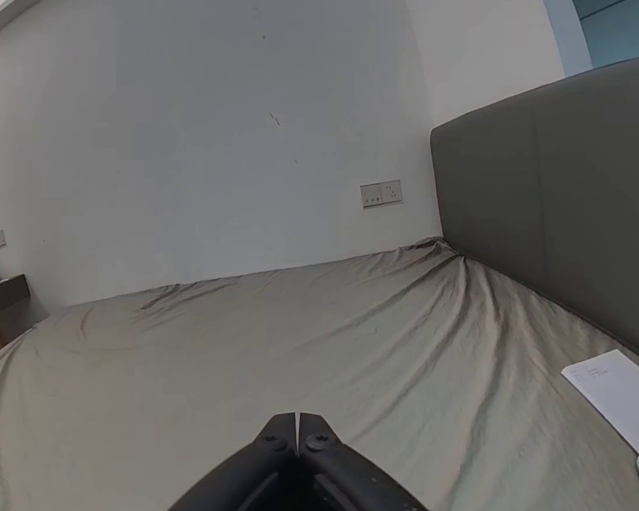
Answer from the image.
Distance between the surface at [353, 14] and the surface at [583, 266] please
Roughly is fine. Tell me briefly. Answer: Best guess: 136cm.
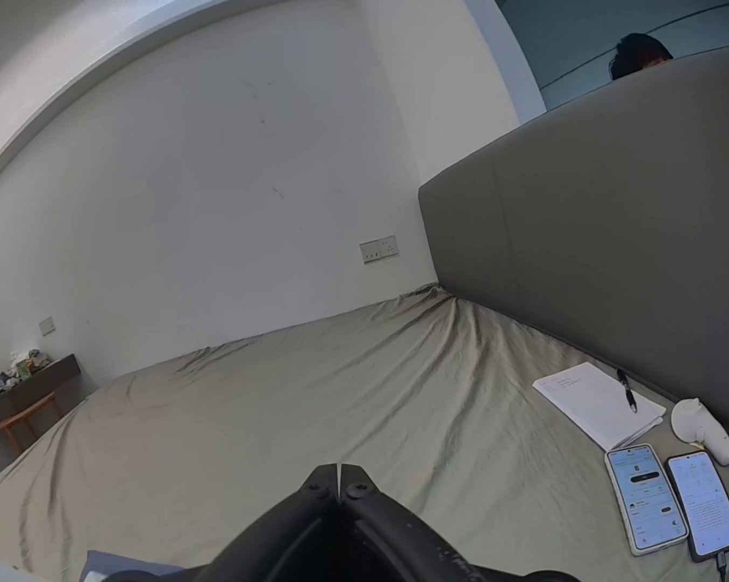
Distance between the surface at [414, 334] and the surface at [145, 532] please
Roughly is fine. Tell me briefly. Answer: Best guess: 86cm.
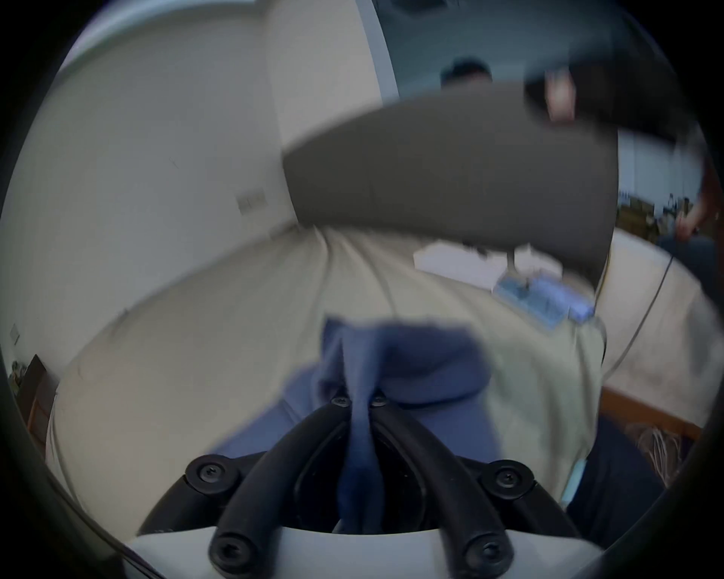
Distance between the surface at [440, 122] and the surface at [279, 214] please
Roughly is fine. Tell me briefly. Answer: Best guess: 111cm.
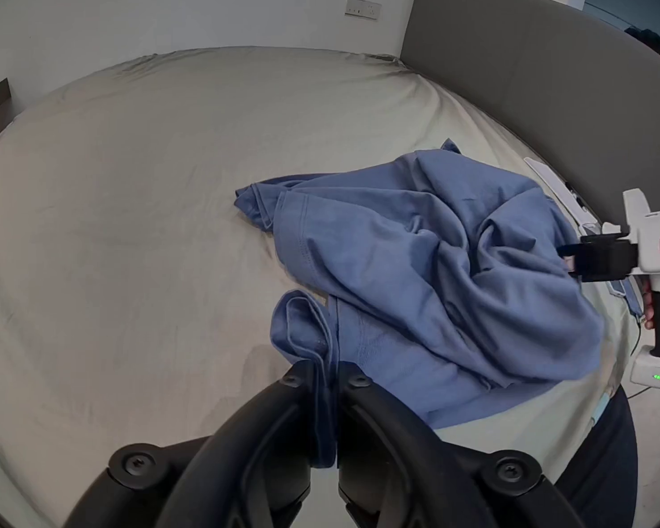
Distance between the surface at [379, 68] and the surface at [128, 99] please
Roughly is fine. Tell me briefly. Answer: Best guess: 87cm.
